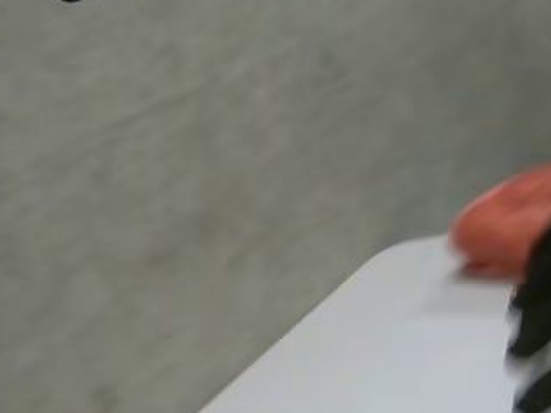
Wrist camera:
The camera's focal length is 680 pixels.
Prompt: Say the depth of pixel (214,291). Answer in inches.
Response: 29.9

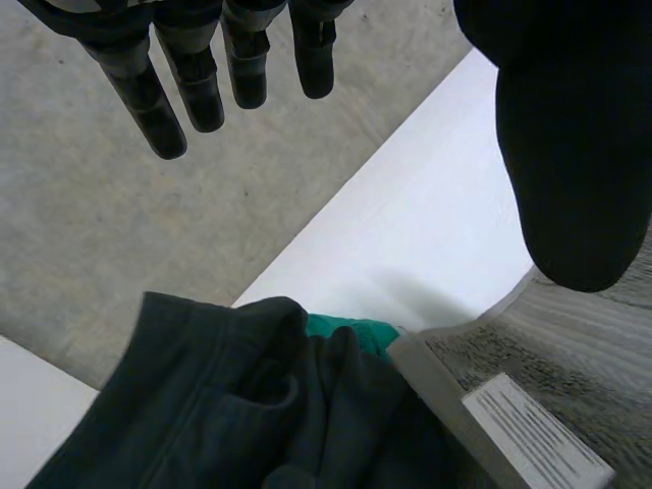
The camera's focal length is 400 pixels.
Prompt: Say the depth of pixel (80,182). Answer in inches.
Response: 20.5

